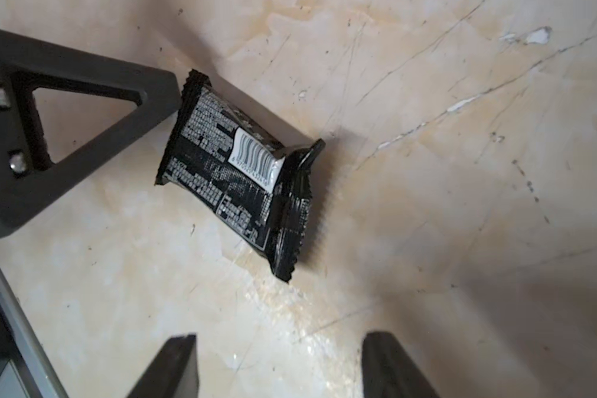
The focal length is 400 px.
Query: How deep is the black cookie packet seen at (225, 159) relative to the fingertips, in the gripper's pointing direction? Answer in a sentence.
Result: Along the tool axis, the black cookie packet seen at (225, 159) sits beyond the tool tip by 8.2 centimeters.
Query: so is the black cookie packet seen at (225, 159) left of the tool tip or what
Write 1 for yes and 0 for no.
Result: 1
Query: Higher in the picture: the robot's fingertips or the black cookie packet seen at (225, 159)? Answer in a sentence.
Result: In the picture, the black cookie packet seen at (225, 159) appears higher than the robot's fingertips.
